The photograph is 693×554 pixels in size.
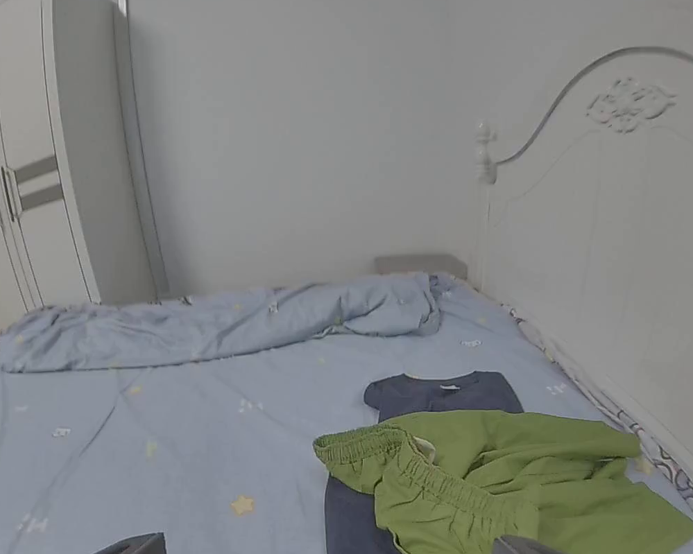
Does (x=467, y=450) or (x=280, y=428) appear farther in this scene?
(x=280, y=428)

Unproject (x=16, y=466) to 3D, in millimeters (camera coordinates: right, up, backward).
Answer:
(-604, -305, -430)

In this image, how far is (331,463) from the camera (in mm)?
434

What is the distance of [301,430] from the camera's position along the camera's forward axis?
0.55m

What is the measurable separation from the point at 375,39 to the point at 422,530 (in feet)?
6.33

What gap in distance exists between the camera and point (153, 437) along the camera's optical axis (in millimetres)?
534

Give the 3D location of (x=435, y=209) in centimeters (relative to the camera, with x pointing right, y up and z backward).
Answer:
(45.1, 35.1, -185.8)

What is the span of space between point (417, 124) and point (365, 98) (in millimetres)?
275

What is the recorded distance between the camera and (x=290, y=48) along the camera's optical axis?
1.62m

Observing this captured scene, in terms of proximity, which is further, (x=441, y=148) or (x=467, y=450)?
(x=441, y=148)

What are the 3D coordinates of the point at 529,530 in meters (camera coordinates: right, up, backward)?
(0.175, -0.220, -0.254)

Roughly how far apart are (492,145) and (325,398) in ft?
3.27

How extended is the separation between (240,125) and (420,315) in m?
1.33

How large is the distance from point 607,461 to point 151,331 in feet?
3.42

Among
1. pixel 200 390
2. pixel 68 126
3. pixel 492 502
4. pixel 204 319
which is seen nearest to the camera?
pixel 492 502

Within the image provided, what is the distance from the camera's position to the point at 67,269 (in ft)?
4.24

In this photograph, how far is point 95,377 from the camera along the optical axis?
2.481 ft

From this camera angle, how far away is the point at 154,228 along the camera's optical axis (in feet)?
5.82

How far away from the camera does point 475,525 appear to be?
0.967 ft

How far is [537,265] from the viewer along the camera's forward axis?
911mm

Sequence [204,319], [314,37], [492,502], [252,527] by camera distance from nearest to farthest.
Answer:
[492,502], [252,527], [204,319], [314,37]

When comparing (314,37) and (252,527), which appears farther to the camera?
(314,37)

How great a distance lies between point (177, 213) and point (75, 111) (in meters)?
0.70
